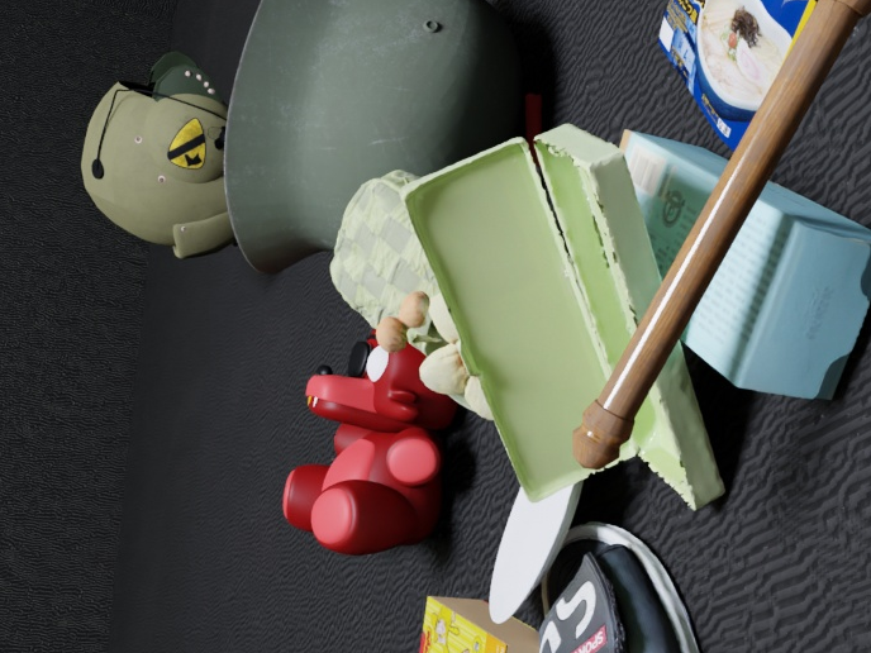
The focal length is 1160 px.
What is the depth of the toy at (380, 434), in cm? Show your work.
Opposite edges: (373, 338), (327, 549)
Physical size ~ 16.3 cm
Size in pixels = sqrt((373 - 327)**2 + (549 - 338)**2) = 216 px
Distance = focal length * physical size / size in pixels = 1160 * 16.3 / 216 = 87.5 cm
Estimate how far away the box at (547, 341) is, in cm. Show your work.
Opposite edges: (558, 127), (695, 509)
Physical size ~ 19.0 cm
Size in pixels = sqrt((695 - 558)**2 + (509 - 127)**2) = 406 px
Distance = focal length * physical size / size in pixels = 1160 * 19.0 / 406 = 54.3 cm
